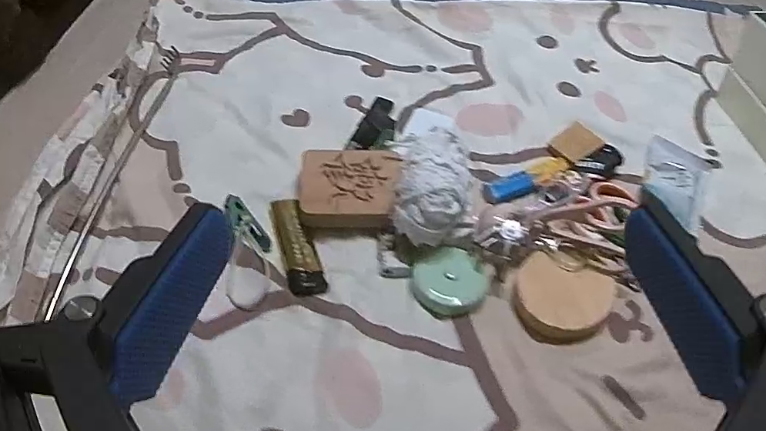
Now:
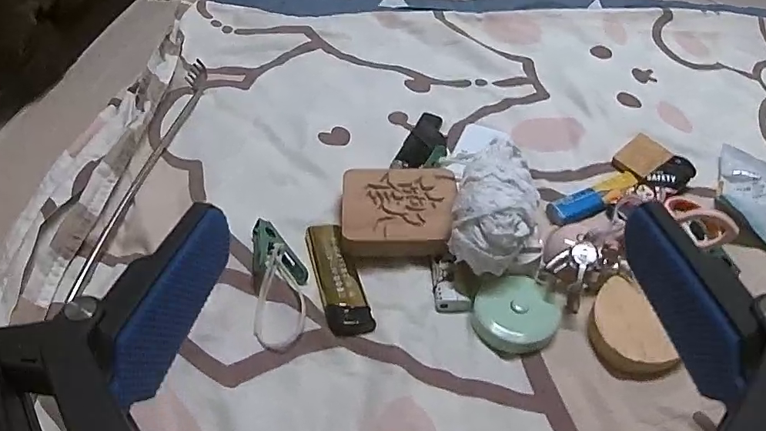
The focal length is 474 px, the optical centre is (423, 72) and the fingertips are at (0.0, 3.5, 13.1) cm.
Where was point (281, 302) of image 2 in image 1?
[249, 267]
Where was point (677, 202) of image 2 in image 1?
[603, 187]
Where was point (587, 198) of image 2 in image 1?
[519, 180]
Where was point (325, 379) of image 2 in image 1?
[286, 333]
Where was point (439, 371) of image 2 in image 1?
[382, 327]
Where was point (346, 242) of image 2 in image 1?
[304, 215]
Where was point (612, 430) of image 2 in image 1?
[529, 385]
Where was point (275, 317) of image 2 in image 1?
[244, 280]
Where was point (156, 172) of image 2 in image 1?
[137, 153]
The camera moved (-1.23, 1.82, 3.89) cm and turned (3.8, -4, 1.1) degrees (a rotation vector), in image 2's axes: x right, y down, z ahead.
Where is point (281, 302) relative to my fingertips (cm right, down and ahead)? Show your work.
Match in image 1: (249, 267)
Lens distortion: too large to triangulate
Depth by eye: about 22.5 cm
Right of the camera: about -7.6 cm
Down from the camera: about 12.4 cm
From the fingertips = (right, down, depth) - fingertips = (-7.6, 12.4, 22.5) - (0.0, 3.5, 13.1) = (-7.6, 8.9, 9.4) cm
Would the fingertips close on that exact spot? no
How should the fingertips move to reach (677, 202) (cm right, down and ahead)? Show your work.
Match in image 1: (603, 187)
Lens distortion: too large to triangulate
Depth by eye: about 30.0 cm
Right of the camera: about 18.5 cm
Down from the camera: about 9.5 cm
From the fingertips = (right, down, depth) - fingertips = (18.5, 9.5, 30.0) - (0.0, 3.5, 13.1) = (18.5, 6.0, 16.9) cm
Would the fingertips close on that exact spot? no
